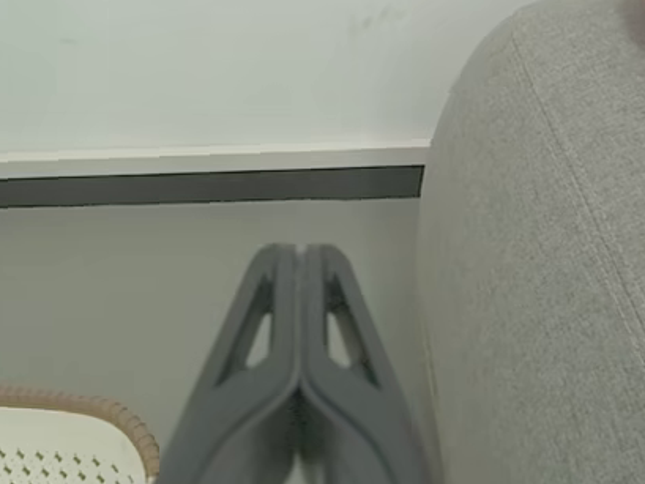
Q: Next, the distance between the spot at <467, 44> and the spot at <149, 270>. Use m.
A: 0.372 meters.
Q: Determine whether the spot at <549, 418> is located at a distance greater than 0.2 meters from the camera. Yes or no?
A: Yes.
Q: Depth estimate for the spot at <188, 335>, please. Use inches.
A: 27.3 inches.
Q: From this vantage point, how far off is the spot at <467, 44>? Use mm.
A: 713 millimeters.
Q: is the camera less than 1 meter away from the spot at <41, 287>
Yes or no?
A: Yes.
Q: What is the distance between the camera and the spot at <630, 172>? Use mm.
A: 305 millimeters.
